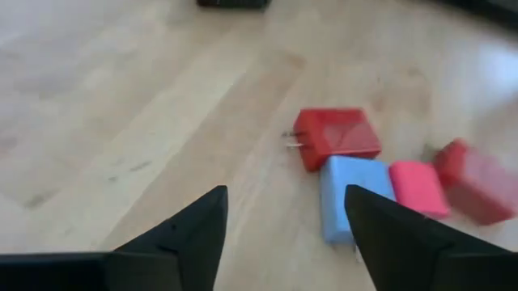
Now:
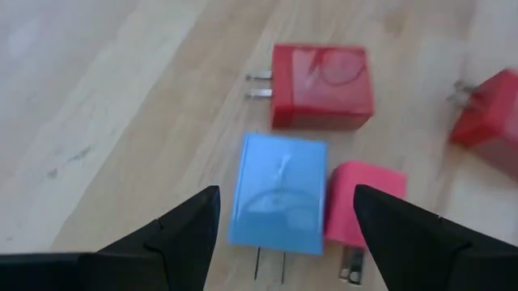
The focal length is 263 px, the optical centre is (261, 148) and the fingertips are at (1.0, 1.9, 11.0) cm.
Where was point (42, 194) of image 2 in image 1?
[102, 195]
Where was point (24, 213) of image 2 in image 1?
[84, 209]
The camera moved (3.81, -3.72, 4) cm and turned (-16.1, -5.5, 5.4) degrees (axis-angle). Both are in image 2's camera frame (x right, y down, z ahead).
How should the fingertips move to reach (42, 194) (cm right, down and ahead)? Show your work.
Match in image 1: (102, 195)
Lens distortion: small
With the camera's turn undone = (102, 195) rotated by (16.1, 5.5, -5.4) degrees = (138, 133)
Disparity in x = 138 - 42 = 96 px
Pixels from centre = 138 - 261 = -123 px
Depth = (focal length * move right - pixels from centre * move ahead) / disparity = (263 * 3.81 - (-123) * 4) / 96 = (1002.03 - (-492)) / 96 = 1494.03 / 96 = 15.6 cm
Right of the camera ~ -13.2 cm
Down from the camera ~ 2.8 cm
From the fingertips = (right, down, depth) - fingertips = (-13.2, 2.8, 15.6) - (1.0, 1.9, 11.0) = (-14.2, 0.9, 4.6) cm
Is that point where the fingertips would close? no
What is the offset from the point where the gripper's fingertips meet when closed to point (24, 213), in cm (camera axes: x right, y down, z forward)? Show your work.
Match in image 1: (84, 209)
Lens distortion: small
With the camera's turn undone = (84, 209) rotated by (16.1, 5.5, -5.4) degrees = (126, 147)
Disparity in x = 126 - 24 = 102 px
Pixels from centre = 126 - 261 = -135 px
Depth = (focal length * move right - pixels from centre * move ahead) / disparity = (263 * 3.81 - (-135) * 4) / 102 = (1002.03 - (-540)) / 102 = 1542.03 / 102 = 15.1 cm
Right of the camera ~ -13.8 cm
Down from the camera ~ 3.8 cm
From the fingertips = (right, down, depth) - fingertips = (-13.8, 3.8, 15.1) - (1.0, 1.9, 11.0) = (-14.8, 1.9, 4.1) cm
Is that point where the fingertips would close? no
